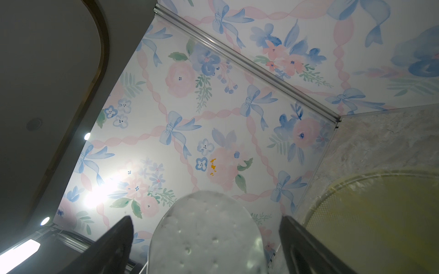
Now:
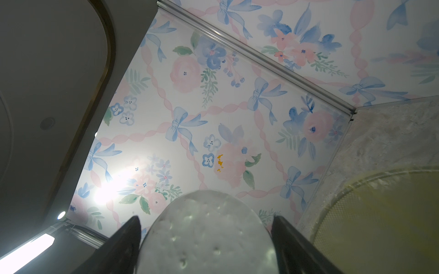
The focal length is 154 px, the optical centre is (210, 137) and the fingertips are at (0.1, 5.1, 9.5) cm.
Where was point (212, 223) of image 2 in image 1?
[211, 218]
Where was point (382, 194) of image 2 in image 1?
[359, 195]
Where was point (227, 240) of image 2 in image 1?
[224, 231]
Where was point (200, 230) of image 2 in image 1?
[201, 224]
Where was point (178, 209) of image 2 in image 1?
[181, 207]
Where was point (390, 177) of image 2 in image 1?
[366, 180]
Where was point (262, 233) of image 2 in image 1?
[251, 225]
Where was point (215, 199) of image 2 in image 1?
[213, 198]
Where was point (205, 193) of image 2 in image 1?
[204, 193]
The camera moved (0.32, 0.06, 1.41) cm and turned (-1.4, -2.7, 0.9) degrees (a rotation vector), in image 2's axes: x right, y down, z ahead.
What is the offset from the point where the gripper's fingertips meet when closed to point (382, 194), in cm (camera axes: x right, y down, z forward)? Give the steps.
In image 1: (359, 195)
Lens distortion: small
With the camera's turn undone = (359, 195) rotated by (1.4, 2.7, -0.9) degrees = (373, 191)
Disparity in x = 373 − 382 = -9 px, too small to triangulate
Depth by eye ≈ 21.4 cm
Right of the camera ≈ 24.0 cm
Down from the camera ≈ 7.4 cm
Offset = (right, down, depth) − fingertips = (24.0, 7.4, 21.4) − (0.1, 5.1, 9.5) = (23.9, 2.3, 11.9) cm
Is that point where the fingertips would close? no
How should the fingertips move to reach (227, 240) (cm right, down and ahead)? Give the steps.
In image 1: (224, 231)
Lens distortion: small
With the camera's turn undone = (224, 231) rotated by (1.4, 2.7, -0.9) degrees = (233, 226)
Disparity in y = 226 − 240 = -14 px
Pixels from centre = 226 − 137 = 89 px
Depth = (focal length × move down − pixels from centre × move ahead) ÷ disparity = (154 × 0.06 − 89 × 1.41) ÷ (-14) = (9.24 − 125.49) ÷ (-14) = -116.25 ÷ (-14) = 8.3 cm
Right of the camera ≈ 1.0 cm
Down from the camera ≈ 5.2 cm
Offset = (right, down, depth) − fingertips = (1.0, 5.2, 8.3) − (0.1, 5.1, 9.5) = (0.9, 0.1, -1.2) cm
Is that point where the fingertips would close? yes
